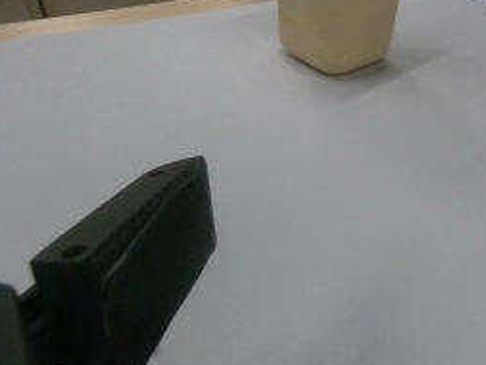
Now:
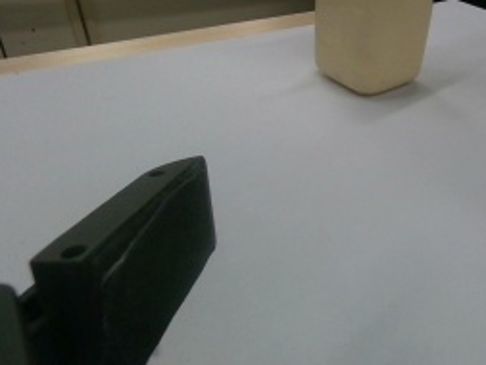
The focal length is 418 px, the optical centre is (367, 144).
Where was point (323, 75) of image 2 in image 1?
[288, 54]
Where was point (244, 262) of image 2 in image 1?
hidden
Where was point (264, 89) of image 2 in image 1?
[224, 69]
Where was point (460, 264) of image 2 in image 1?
[425, 253]
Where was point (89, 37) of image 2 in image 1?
[44, 10]
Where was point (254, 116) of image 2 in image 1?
[213, 98]
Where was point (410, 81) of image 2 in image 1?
[379, 60]
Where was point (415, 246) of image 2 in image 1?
[380, 236]
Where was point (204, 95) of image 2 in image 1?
[159, 75]
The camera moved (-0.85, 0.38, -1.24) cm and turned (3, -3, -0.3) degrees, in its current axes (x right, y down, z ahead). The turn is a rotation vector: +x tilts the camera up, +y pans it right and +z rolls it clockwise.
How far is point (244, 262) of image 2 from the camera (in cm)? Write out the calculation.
In image 1: hidden, so can't triangulate
Depth ~ 20.7 cm
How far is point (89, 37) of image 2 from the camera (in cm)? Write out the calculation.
In image 1: (44, 10)
Lens distortion: small
Corrected for the turn = (44, 10) rotated by (-3, 3, 0.3) degrees = (83, 37)
Parallax in x = 83 - 89 = -6 px, too small to triangulate
Depth ~ 131.1 cm
